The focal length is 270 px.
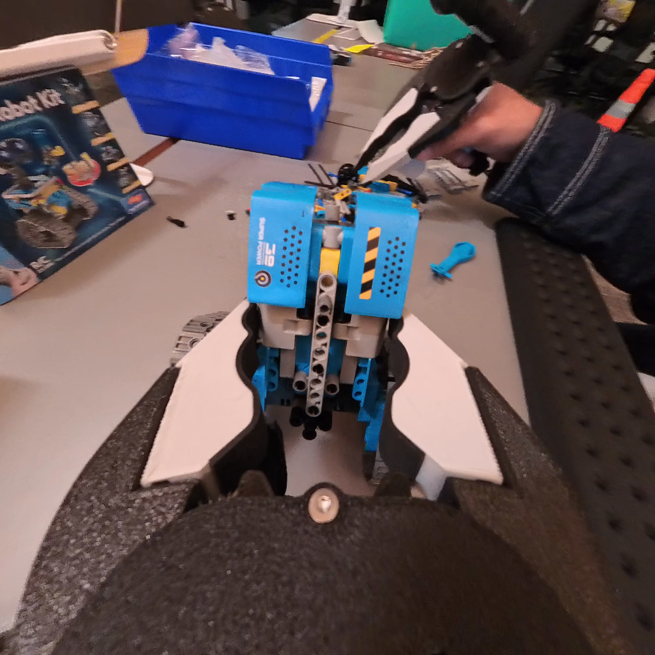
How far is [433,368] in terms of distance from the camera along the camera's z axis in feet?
0.29

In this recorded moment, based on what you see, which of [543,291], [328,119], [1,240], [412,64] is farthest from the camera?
[412,64]

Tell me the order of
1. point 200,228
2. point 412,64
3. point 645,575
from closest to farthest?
point 645,575 < point 200,228 < point 412,64

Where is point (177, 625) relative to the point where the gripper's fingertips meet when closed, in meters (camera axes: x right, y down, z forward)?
(-0.021, 0.056, -0.114)

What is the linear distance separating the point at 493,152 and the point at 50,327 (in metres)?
0.48

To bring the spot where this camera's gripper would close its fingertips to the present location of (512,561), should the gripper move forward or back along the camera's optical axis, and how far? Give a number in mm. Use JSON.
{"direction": "back", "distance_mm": 108}

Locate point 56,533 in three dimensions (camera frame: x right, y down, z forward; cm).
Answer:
(-5.0, 3.8, 5.1)

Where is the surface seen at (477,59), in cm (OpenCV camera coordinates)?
(14.3, -25.5, 26.2)

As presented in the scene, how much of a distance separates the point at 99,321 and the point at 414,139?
359 mm

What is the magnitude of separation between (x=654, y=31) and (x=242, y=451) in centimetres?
397.8

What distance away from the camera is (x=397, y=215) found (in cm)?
10.1

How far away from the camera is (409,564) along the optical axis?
4.4 centimetres

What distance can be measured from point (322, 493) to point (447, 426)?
36 millimetres

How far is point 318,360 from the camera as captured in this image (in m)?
0.12

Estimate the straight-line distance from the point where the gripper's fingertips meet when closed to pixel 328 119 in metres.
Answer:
0.56

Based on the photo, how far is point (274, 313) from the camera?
120 millimetres

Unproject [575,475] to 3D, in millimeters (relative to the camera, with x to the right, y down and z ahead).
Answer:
(169, 101, 187)

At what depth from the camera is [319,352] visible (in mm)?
124

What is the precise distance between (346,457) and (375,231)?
0.16m

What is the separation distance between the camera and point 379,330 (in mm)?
122

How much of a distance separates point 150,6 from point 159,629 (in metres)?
0.48

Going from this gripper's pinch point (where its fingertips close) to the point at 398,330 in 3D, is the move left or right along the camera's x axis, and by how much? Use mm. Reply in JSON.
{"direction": "right", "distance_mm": 29}

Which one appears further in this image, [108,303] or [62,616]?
[108,303]

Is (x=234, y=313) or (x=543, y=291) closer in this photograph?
(x=234, y=313)

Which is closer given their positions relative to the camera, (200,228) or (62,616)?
(62,616)

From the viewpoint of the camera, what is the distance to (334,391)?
0.14 m

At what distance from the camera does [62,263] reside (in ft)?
0.88
